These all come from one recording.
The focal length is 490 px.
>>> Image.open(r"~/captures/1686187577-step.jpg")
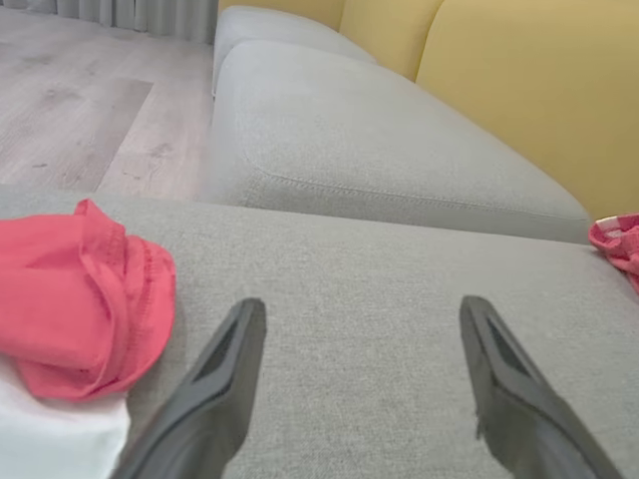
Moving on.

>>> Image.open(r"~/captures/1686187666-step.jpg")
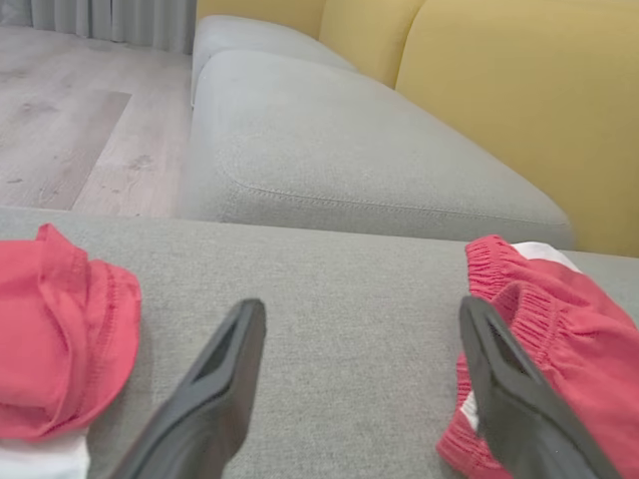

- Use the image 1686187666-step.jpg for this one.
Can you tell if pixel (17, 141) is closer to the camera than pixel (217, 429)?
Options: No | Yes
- No
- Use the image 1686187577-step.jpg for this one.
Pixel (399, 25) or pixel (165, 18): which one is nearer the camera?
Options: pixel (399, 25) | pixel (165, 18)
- pixel (399, 25)
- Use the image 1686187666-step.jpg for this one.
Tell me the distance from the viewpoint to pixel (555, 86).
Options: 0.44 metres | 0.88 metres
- 0.88 metres
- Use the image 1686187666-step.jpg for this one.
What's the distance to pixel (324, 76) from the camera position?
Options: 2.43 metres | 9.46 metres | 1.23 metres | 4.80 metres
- 1.23 metres
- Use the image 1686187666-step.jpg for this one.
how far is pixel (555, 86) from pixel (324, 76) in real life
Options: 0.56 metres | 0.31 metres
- 0.56 metres
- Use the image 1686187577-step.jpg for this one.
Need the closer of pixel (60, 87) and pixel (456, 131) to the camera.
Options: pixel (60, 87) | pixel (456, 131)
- pixel (456, 131)
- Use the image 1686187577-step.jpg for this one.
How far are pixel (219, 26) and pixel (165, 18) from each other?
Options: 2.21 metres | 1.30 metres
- 1.30 metres
